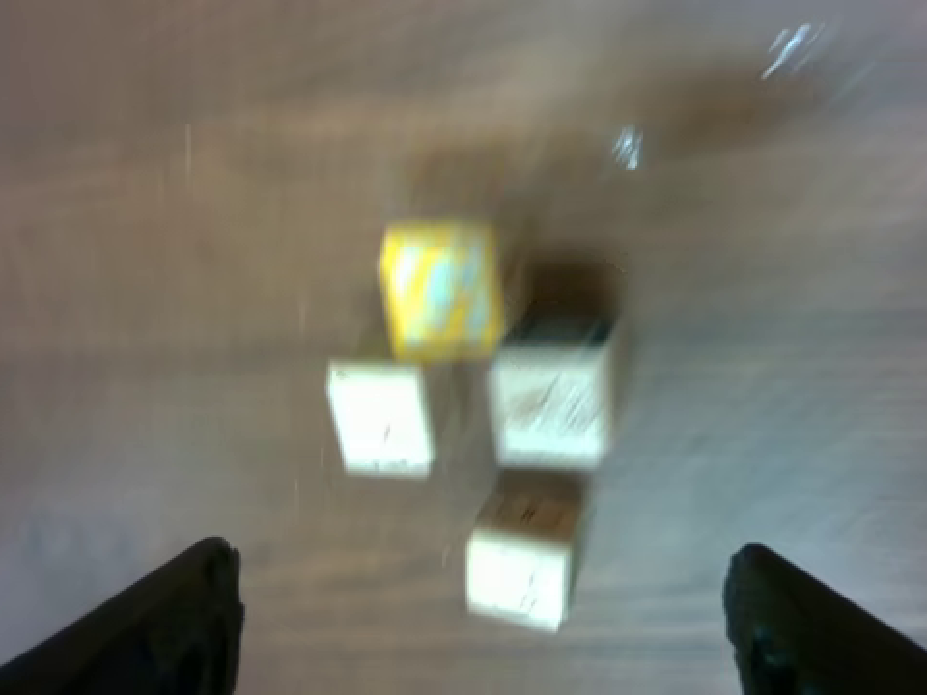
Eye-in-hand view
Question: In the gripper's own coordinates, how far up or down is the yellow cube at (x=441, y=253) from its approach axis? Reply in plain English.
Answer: For the arm to point straight at the yellow cube at (x=441, y=253), its up/down shift in the gripper's own frame is 0.026 meters up.

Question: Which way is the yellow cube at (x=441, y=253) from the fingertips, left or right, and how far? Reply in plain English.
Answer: Measured left/right from the fingertips, the yellow cube at (x=441, y=253) sits 0.015 meters to the left.

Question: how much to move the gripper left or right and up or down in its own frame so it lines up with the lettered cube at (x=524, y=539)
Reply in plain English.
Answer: Aligning the claw with the lettered cube at (x=524, y=539) in the tool frame takes 0.007 meters to the right and 0.063 meters down.

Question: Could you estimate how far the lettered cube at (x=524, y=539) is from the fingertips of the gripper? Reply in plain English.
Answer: The straight-line distance between the gripper tips and the lettered cube at (x=524, y=539) is 0.101 meters.

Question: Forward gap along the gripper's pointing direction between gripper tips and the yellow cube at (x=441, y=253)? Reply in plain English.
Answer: Along the gripper's pointing direction, the yellow cube at (x=441, y=253) lies ahead of the fingertips by 0.082 meters.

